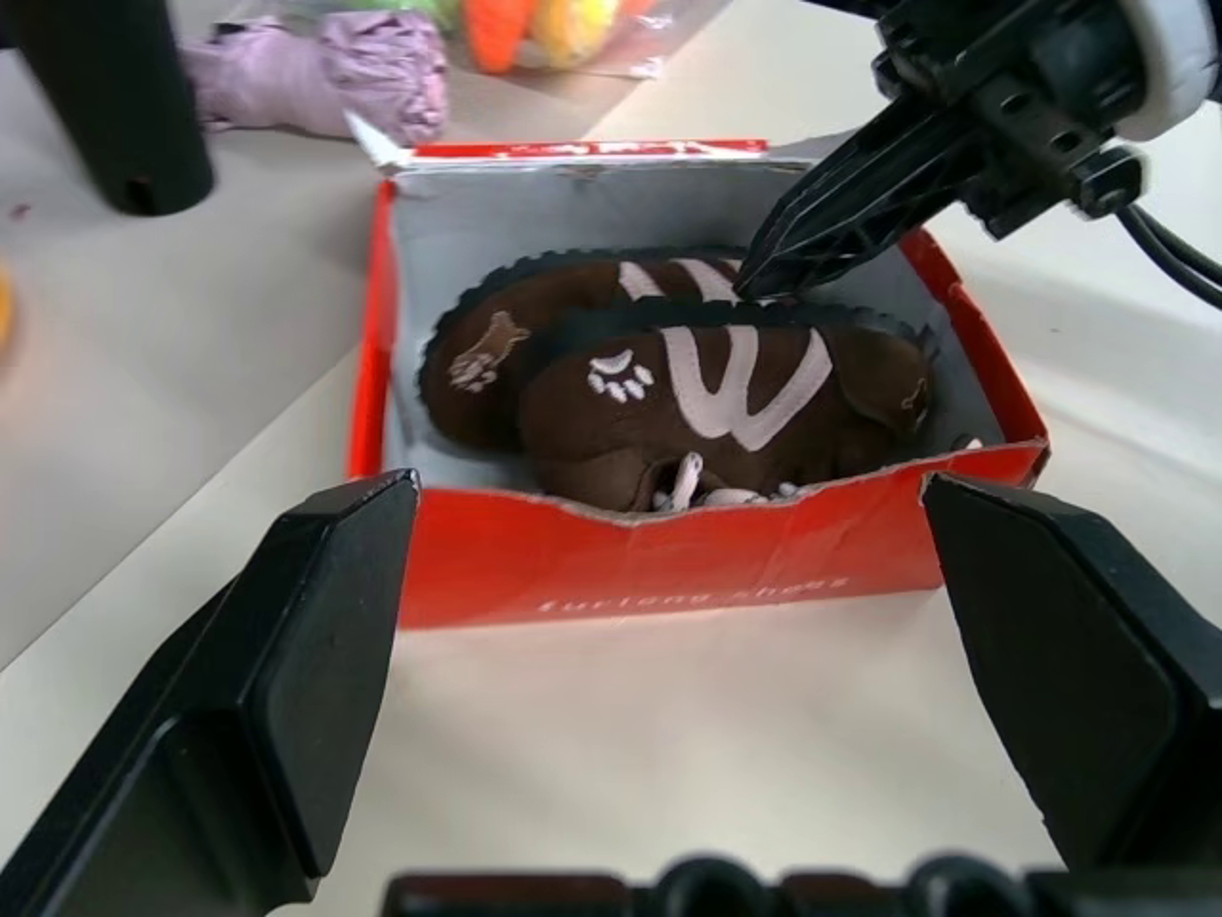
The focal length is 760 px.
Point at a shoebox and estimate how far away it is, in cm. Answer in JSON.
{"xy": [592, 195], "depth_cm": 29.5}
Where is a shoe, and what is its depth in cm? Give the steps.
Pixel: (736, 411)
Edges: (521, 430), (930, 395)
Span in pixels = sqrt((930 - 521)**2 + (430 - 395)**2) = 410 px
Actual span ~ 13.5 cm
Depth = focal length * actual span / span in pixels = 760 * 13.5 / 410 = 25.0 cm
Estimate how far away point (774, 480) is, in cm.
23.9
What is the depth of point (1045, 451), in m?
0.21
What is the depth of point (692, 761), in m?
0.23
